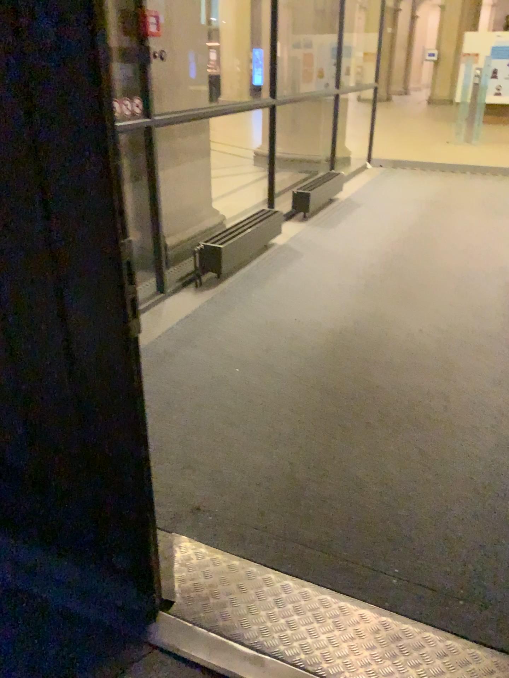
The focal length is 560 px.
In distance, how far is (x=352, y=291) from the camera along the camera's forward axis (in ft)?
12.9

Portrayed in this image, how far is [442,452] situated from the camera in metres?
2.35

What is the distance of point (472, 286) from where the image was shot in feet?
13.2

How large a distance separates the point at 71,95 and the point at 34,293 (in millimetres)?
440

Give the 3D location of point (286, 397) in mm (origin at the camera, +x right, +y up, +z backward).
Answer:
(160, -319, -2729)

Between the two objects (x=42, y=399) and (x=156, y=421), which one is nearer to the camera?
(x=42, y=399)

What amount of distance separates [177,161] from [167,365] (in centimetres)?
217

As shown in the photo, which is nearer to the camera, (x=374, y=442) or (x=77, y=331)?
(x=77, y=331)

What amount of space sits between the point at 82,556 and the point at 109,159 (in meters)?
1.15

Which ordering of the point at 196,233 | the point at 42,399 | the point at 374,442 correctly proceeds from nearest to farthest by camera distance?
1. the point at 42,399
2. the point at 374,442
3. the point at 196,233

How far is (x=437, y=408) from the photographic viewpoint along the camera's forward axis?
8.69 feet

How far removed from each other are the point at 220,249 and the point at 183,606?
296 cm

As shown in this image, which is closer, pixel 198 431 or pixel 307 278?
pixel 198 431

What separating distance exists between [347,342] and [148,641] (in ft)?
6.80

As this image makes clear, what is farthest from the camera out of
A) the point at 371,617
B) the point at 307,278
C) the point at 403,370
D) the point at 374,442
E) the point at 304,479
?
the point at 307,278

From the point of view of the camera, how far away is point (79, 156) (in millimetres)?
1057

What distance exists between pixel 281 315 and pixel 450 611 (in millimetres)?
2176

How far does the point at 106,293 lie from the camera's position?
114cm

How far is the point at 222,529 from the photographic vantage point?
1.95 meters

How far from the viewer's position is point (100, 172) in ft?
3.47

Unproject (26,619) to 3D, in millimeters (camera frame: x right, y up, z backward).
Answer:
(-637, -810, -1582)

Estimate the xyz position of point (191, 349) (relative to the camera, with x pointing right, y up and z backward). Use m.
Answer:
(-0.35, -0.10, -3.15)

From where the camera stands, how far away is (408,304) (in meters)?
3.74
